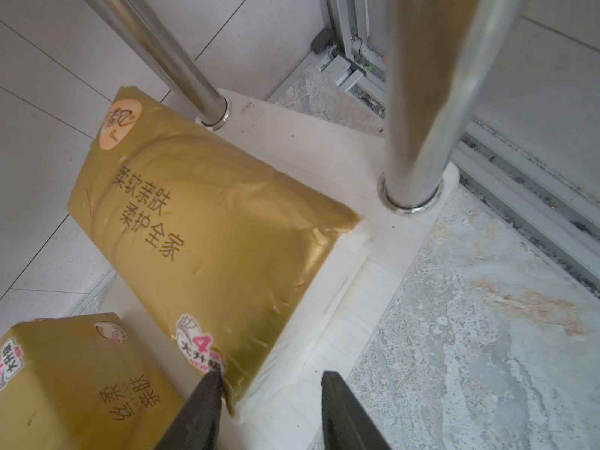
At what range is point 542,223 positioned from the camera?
0.669 ft

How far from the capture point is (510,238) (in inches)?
7.49

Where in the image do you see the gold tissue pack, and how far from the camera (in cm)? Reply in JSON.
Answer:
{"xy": [194, 234], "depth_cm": 9.3}

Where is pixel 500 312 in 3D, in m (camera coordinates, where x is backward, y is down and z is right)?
(-0.182, 0.055, 0.132)

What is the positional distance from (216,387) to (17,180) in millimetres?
275

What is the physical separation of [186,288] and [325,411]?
6.6cm

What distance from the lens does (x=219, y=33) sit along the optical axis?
227 millimetres

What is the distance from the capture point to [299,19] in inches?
10.44

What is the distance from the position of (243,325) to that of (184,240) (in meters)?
0.04

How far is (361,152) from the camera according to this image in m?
0.17

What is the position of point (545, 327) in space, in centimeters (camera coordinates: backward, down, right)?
(-17.4, 6.0, 15.2)

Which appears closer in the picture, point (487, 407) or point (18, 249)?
point (487, 407)

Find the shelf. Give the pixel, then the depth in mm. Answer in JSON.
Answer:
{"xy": [331, 168], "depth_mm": 170}

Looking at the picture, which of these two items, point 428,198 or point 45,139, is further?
point 45,139

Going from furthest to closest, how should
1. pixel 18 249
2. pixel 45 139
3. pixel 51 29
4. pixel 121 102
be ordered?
pixel 18 249, pixel 45 139, pixel 51 29, pixel 121 102

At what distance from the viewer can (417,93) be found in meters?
0.07

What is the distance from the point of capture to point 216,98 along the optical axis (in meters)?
0.20

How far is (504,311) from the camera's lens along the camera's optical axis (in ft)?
0.59

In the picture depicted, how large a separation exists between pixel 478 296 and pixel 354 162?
12.3 centimetres
